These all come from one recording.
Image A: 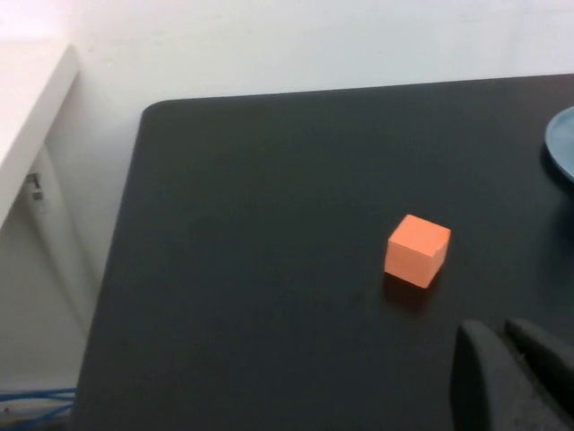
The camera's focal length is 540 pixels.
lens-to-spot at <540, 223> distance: 48.0 cm
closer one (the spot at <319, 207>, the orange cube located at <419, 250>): the orange cube located at <419, 250>
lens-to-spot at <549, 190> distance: 51.3 cm
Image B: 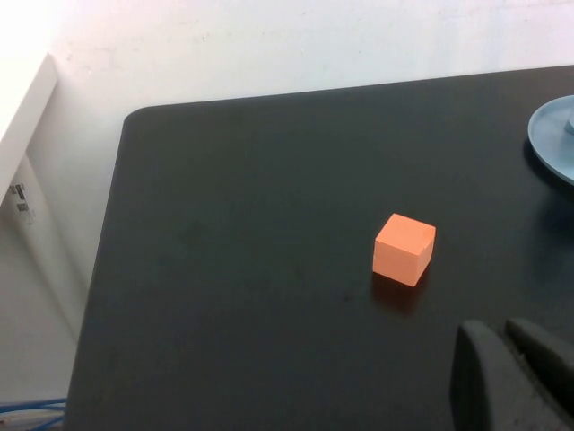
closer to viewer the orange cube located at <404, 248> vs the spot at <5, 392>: the orange cube located at <404, 248>
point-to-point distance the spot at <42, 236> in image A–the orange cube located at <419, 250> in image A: 52.1 cm
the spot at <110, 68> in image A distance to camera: 64.0 cm
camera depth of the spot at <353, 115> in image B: 62.6 cm
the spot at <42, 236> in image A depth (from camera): 72.2 cm
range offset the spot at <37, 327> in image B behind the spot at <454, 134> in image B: 29.5 cm
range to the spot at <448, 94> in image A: 65.5 cm
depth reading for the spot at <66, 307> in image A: 87.8 cm
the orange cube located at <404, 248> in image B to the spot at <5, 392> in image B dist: 88.1 cm
